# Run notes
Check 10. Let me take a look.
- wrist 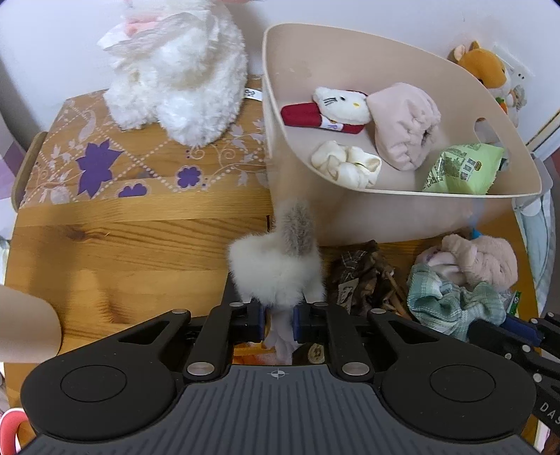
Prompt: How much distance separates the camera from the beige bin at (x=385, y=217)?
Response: 0.162 metres

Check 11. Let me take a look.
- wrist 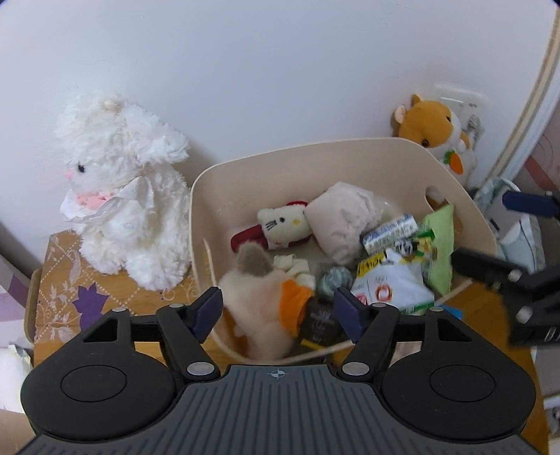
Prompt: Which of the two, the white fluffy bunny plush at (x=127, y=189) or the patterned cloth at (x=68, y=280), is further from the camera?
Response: The patterned cloth

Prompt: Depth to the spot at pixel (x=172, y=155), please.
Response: 0.209 metres

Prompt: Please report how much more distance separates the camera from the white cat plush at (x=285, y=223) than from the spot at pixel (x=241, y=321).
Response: 0.083 metres

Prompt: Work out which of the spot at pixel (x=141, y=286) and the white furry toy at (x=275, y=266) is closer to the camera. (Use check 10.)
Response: The white furry toy at (x=275, y=266)

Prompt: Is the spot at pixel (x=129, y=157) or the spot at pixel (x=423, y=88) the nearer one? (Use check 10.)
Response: The spot at pixel (x=129, y=157)

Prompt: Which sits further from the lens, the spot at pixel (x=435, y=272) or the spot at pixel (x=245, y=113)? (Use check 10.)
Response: The spot at pixel (x=245, y=113)

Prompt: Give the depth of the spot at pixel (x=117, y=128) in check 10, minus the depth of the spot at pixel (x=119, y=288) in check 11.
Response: -0.040 metres

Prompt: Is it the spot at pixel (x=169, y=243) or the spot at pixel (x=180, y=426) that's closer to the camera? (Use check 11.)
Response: The spot at pixel (x=180, y=426)

